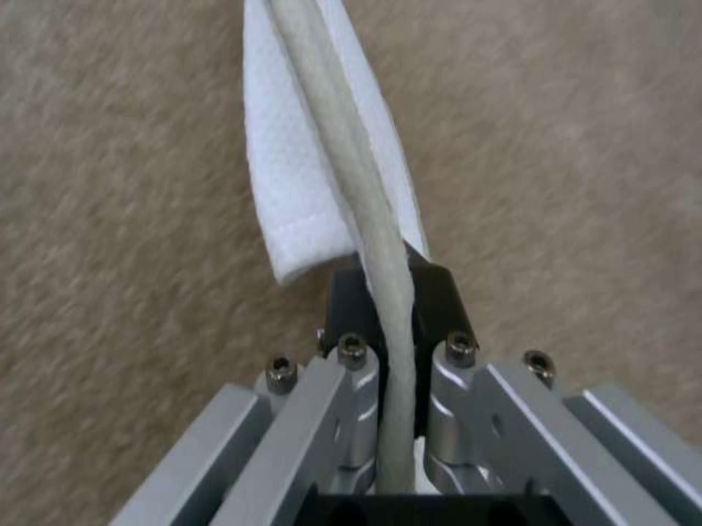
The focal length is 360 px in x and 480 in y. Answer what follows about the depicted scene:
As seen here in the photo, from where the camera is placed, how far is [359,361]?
9.3 centimetres

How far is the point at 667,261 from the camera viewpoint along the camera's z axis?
7.77 inches

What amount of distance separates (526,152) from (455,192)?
0.162ft

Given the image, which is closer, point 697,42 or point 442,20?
point 442,20

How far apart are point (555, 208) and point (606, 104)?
0.10 m

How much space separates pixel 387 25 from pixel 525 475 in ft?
0.56

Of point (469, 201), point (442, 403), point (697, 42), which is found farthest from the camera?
point (697, 42)

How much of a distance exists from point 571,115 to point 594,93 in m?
0.04

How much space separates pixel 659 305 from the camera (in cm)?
18.5

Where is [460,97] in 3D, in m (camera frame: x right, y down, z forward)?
(0.058, -0.066, 0.187)

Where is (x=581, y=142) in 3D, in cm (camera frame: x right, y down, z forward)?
(13.8, -5.3, 20.8)

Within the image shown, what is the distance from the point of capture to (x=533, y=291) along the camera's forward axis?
172 mm

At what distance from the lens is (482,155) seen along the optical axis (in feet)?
0.60

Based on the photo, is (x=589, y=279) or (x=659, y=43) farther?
(x=659, y=43)

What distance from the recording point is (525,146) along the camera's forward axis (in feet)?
0.63

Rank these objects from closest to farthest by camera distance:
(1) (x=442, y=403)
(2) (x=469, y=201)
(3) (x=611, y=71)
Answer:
(1) (x=442, y=403)
(2) (x=469, y=201)
(3) (x=611, y=71)

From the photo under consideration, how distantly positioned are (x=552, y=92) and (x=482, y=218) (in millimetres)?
94

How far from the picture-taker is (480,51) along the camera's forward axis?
20.4 centimetres

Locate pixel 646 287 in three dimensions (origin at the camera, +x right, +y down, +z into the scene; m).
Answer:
(0.158, 0.011, 0.186)

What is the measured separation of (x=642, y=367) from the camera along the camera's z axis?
0.17 m

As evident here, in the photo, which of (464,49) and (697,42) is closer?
(464,49)

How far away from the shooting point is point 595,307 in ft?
0.57
